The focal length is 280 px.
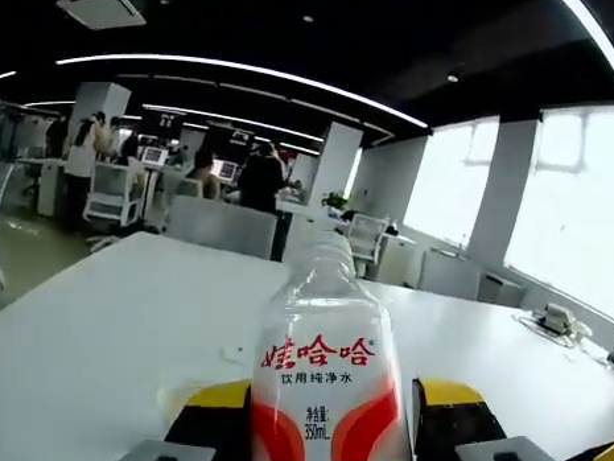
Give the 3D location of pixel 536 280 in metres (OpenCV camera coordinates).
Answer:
(2.038, 0.398, 1.838)

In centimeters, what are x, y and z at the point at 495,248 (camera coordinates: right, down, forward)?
(197.3, 15.3, 244.8)

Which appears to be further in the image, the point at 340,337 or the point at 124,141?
the point at 124,141

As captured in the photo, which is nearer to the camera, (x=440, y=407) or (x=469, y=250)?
(x=440, y=407)

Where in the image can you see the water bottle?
[332,400]

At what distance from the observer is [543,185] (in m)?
2.002

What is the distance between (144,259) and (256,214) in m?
0.510

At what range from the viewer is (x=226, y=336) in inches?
18.50

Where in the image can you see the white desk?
(77, 342)

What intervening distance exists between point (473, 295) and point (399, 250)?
6.628 feet

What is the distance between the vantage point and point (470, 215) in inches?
118.68

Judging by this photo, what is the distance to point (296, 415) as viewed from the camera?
0.067 m

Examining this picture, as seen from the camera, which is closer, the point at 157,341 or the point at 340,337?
the point at 340,337

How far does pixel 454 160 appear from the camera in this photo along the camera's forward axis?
140.25 inches

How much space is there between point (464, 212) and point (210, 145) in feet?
10.618

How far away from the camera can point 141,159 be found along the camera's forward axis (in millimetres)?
3044

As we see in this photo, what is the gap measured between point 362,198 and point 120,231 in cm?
511.0

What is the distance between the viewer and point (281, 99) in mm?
5371

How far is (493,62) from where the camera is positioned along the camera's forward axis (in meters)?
2.085
